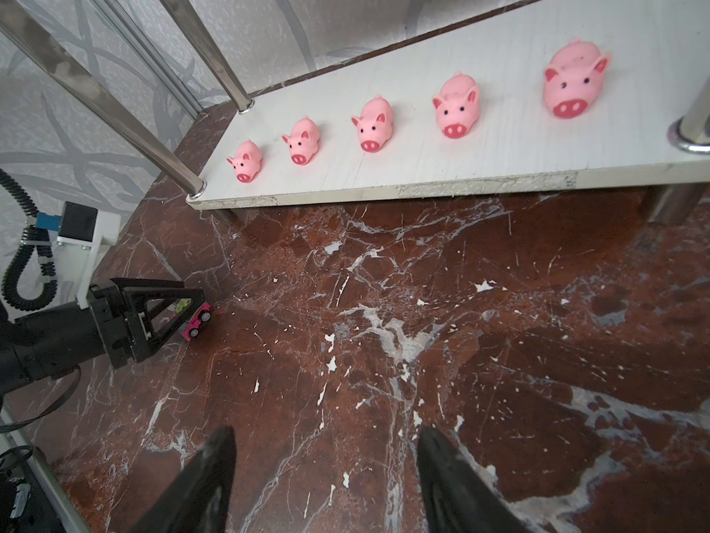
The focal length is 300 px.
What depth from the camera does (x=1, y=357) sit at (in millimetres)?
213

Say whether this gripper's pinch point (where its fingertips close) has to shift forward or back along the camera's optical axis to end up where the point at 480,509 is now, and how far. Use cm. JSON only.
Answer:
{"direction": "back", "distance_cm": 2.8}

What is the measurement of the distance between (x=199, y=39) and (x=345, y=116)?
0.237 metres

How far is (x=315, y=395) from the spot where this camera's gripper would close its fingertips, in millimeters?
180

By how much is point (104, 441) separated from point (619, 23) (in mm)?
624

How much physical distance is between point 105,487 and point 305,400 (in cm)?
25.7

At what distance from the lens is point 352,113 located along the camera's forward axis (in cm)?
33.4

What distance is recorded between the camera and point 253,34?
0.589 metres

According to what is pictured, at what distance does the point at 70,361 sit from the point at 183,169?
0.772 ft

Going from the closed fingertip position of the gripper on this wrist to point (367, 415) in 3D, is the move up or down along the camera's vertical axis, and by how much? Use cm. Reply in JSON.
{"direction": "down", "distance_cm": 5.9}

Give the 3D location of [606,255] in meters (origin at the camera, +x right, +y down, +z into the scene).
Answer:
(0.177, -0.007, 0.236)

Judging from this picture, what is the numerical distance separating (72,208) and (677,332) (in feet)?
1.500

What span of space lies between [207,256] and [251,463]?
279mm

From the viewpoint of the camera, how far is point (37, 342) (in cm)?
23.0

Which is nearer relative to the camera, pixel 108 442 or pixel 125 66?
pixel 108 442

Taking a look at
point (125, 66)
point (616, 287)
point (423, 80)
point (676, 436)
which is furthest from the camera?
point (125, 66)

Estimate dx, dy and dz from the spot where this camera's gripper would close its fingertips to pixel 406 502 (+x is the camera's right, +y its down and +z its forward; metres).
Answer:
(0.045, 0.096, 0.112)

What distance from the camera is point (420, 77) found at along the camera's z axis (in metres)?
0.314

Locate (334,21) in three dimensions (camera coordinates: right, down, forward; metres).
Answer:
(-0.039, -0.406, 0.535)

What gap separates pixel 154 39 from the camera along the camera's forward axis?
2.146 ft

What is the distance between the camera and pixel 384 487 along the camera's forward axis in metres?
0.213

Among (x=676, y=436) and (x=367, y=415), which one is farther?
(x=367, y=415)

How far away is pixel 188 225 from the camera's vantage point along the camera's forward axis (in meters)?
0.491

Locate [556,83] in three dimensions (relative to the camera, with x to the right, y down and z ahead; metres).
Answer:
(0.130, -0.112, 0.214)

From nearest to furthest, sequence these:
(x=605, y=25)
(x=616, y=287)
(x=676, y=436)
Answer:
1. (x=676, y=436)
2. (x=616, y=287)
3. (x=605, y=25)

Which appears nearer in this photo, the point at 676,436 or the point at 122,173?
the point at 676,436

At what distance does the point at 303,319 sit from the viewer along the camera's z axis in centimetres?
30.8
